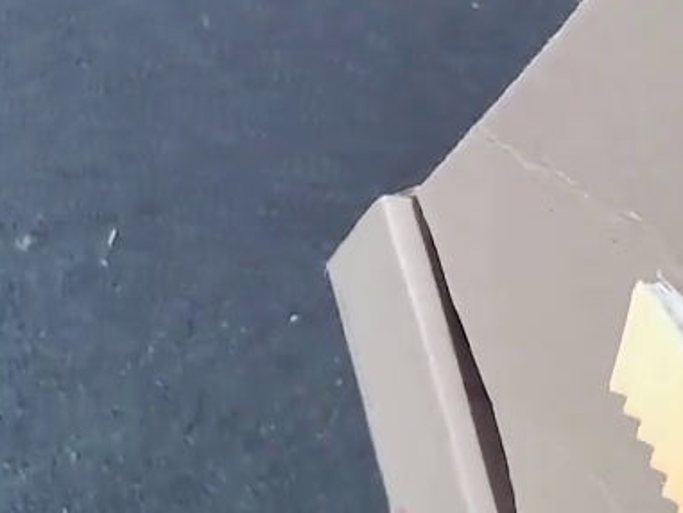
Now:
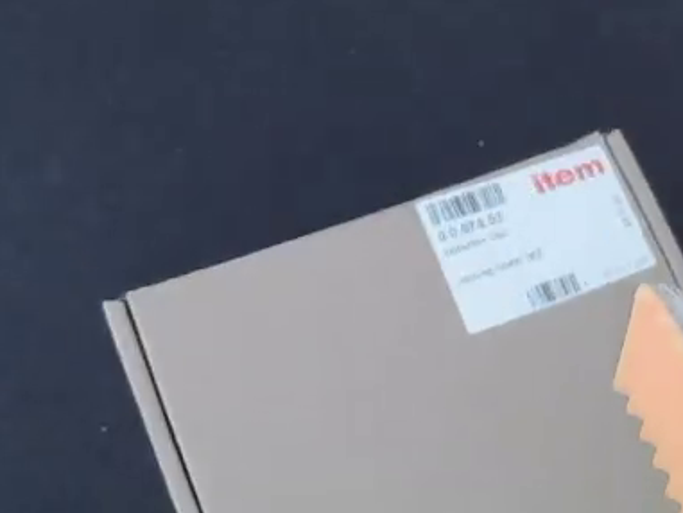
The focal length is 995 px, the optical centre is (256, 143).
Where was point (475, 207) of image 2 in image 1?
out of view
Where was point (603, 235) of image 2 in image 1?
out of view
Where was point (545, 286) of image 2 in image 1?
out of view
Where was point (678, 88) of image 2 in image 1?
out of view
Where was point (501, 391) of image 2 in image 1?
out of view
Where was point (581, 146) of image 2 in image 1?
out of view
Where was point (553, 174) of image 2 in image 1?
out of view
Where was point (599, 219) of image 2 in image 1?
out of view
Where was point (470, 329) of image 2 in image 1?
out of view
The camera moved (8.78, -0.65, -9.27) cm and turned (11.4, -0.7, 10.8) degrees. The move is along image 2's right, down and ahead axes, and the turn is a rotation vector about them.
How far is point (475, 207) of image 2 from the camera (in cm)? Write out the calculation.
Match in image 1: out of view, so can't triangulate
Estimated depth ≈ 30.0 cm
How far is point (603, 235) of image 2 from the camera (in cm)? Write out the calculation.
Match in image 1: out of view, so can't triangulate
Estimated depth ≈ 29.4 cm
